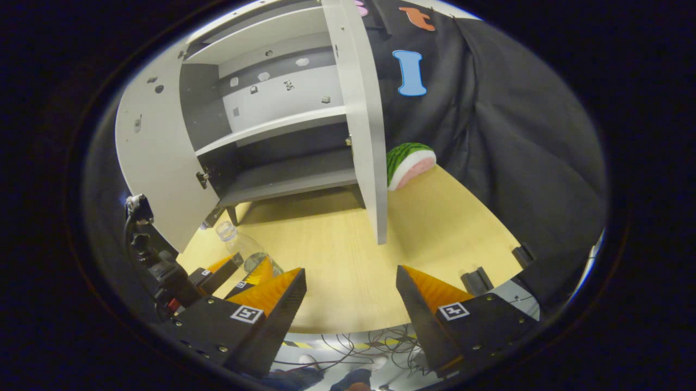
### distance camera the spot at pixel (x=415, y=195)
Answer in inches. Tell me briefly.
It's 22.8 inches away.

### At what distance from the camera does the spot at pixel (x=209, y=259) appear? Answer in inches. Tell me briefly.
Roughly 17.4 inches from the viewpoint.

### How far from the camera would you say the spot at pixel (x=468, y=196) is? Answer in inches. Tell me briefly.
Somewhere near 20.8 inches.

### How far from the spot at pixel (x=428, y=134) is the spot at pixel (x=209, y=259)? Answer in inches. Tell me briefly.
Just about 46.4 inches.

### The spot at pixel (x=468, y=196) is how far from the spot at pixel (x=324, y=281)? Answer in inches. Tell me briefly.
It comes to 22.5 inches.

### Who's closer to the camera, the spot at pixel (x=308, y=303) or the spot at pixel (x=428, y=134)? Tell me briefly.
The spot at pixel (x=308, y=303) is closer.

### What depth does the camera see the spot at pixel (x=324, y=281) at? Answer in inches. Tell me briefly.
Roughly 14.6 inches from the viewpoint.

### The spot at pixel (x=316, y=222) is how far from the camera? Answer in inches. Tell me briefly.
Its depth is about 21.2 inches.

